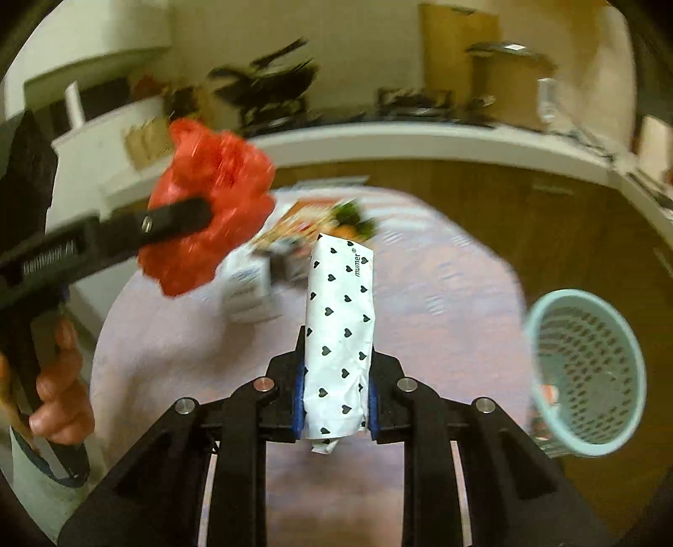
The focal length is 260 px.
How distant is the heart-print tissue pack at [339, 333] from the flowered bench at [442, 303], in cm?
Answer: ~20.2 cm.
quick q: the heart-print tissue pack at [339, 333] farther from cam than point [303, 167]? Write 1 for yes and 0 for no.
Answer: 0
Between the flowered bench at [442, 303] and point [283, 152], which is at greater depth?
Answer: Point [283, 152].
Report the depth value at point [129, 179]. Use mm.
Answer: ~571 mm.
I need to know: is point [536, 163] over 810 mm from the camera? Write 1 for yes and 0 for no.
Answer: 0
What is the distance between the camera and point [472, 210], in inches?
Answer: ~19.2 in.
